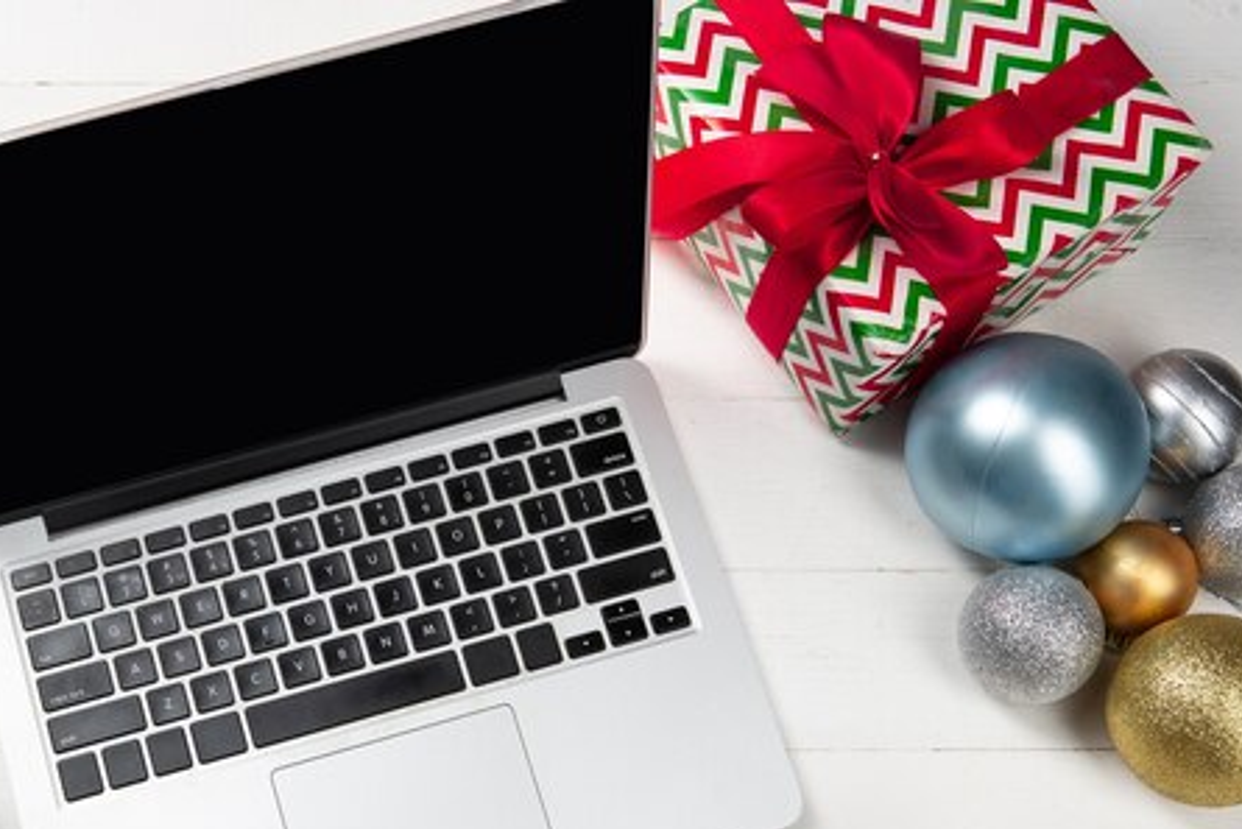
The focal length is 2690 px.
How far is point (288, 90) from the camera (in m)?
0.988
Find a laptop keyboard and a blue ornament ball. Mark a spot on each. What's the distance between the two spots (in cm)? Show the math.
Laptop keyboard: at (344, 604), depth ≈ 114.0 cm
Blue ornament ball: at (1028, 447), depth ≈ 111.3 cm
Difference across the image ≈ 29.1 cm
Depth difference = 114.0 - 111.3 = 2.7 cm
Total distance = √(difference across the image² + depth difference²) = √(29.1² + 2.7²) = 29.2 cm
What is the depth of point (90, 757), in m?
1.125
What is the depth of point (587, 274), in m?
1.114
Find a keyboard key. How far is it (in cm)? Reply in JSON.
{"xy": [353, 699], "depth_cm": 113.3}
